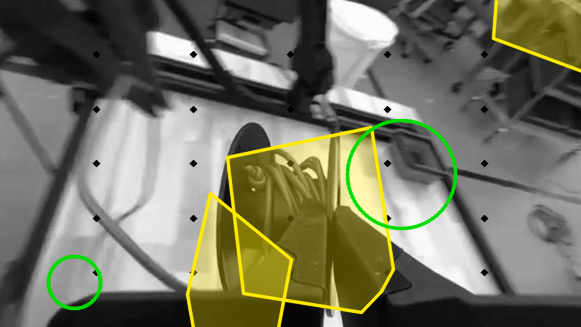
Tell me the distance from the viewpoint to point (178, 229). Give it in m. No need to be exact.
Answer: Approx. 0.5m
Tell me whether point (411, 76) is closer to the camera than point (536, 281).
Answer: No
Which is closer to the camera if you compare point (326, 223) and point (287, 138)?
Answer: Point (326, 223)
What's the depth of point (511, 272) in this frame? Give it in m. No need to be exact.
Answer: Approx. 2.0m
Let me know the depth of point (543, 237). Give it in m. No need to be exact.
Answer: Approx. 2.4m
